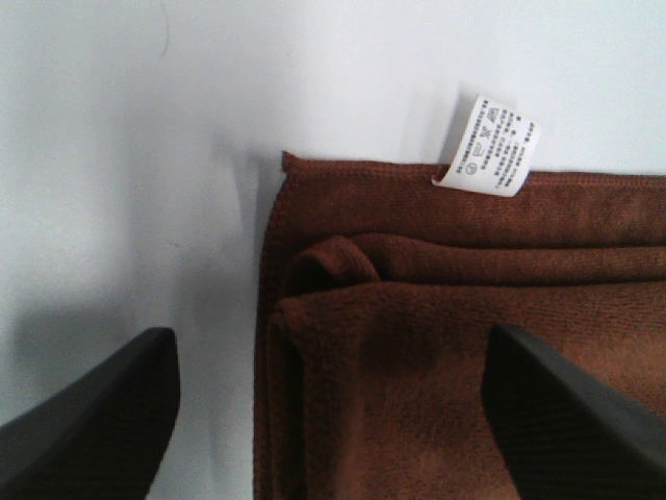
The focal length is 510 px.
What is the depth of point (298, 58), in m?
0.148
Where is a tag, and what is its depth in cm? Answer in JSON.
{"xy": [490, 145], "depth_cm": 15.7}
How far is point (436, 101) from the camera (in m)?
0.164
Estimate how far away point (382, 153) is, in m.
0.159
